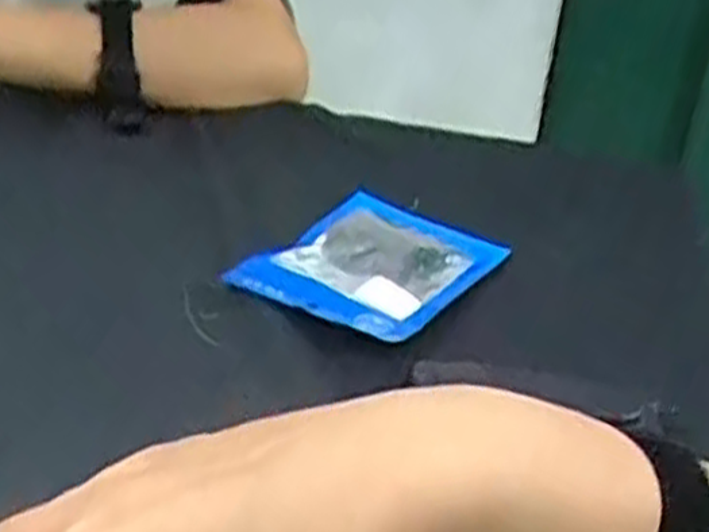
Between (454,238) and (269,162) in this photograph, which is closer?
(454,238)

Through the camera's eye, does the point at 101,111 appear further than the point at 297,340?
Yes

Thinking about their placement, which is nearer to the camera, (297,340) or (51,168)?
(297,340)

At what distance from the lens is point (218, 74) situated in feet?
2.460

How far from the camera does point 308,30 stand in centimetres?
235.7

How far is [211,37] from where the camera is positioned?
0.742 meters

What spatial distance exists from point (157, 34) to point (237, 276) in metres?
0.326

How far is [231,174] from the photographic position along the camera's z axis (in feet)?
1.982

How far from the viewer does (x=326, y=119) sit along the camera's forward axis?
678 mm

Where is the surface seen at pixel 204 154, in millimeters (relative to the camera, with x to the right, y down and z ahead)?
(-91, -68, 617)

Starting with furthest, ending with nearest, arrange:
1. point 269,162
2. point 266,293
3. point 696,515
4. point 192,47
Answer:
point 192,47
point 269,162
point 266,293
point 696,515

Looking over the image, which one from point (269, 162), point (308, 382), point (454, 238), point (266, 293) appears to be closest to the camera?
point (308, 382)

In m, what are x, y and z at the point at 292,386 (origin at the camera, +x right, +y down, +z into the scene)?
(-0.027, 0.053, 0.446)

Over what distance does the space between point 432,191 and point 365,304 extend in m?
0.282

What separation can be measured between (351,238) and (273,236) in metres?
0.050

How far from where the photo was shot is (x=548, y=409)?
0.271 metres

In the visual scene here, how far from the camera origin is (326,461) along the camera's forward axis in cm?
24.1

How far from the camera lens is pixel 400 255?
1.787ft

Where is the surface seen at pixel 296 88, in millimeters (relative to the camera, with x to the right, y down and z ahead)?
(-42, -129, 735)

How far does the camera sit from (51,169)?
23.67 inches

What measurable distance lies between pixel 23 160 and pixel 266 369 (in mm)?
246

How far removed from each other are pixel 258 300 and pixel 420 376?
3.87 inches
